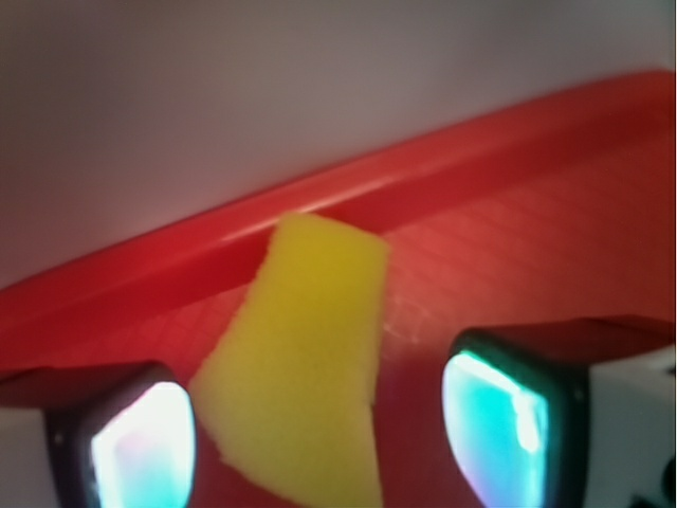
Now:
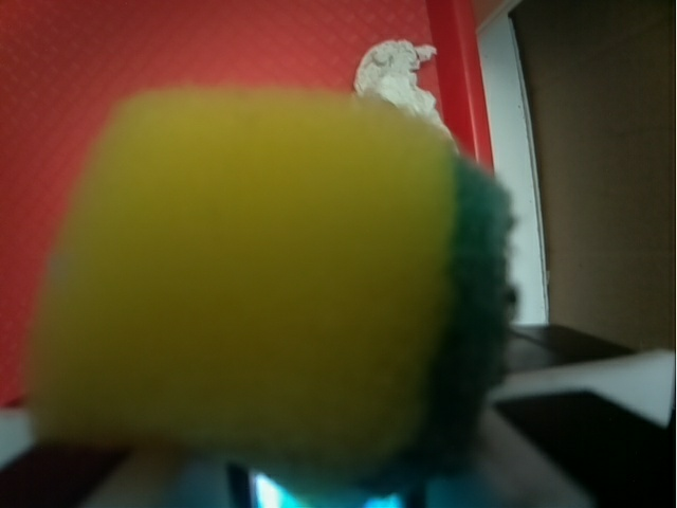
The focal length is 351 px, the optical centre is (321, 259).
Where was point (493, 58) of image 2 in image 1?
out of view
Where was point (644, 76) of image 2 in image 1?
out of view
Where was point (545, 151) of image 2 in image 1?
out of view
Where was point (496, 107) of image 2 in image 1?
out of view
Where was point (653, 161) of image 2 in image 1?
out of view
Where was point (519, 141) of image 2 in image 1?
out of view
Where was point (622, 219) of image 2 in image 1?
out of view
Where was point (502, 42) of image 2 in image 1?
out of view
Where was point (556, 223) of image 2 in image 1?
out of view
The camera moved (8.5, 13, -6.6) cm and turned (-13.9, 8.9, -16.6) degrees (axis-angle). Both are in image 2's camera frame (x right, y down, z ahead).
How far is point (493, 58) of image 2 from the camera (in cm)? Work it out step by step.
Match in image 1: out of view, so can't triangulate
Estimated depth ≈ 20.0 cm
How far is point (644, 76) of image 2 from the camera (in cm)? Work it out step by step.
Match in image 1: out of view, so can't triangulate
Estimated depth ≈ 13.8 cm
